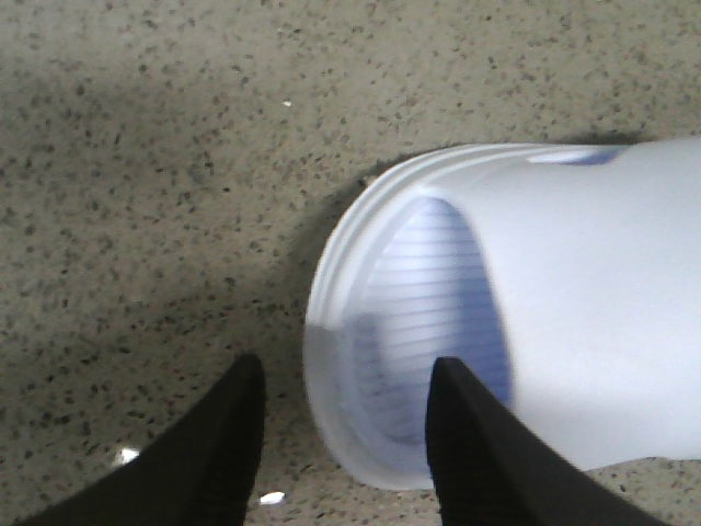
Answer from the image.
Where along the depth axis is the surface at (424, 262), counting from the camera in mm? ~156 millimeters
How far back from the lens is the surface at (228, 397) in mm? ~91 millimeters
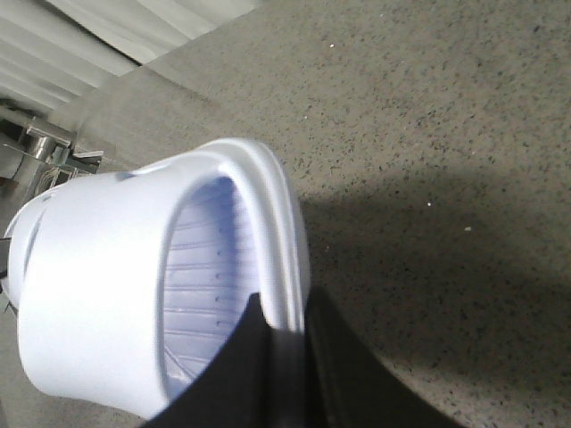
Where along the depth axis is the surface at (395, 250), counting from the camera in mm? ~261 millimeters
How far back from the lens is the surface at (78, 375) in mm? ~137 millimeters
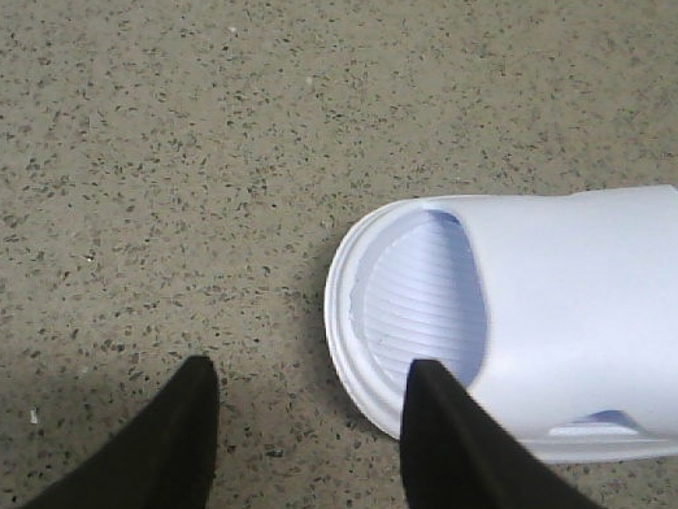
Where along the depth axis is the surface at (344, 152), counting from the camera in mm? ~275 millimeters
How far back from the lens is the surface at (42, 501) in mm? ~69 millimeters
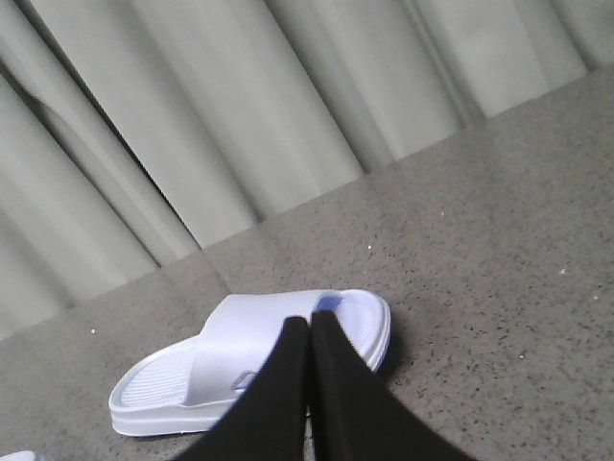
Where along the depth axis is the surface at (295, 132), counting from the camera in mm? ~612 millimeters
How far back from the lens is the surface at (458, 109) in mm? ~603 millimeters
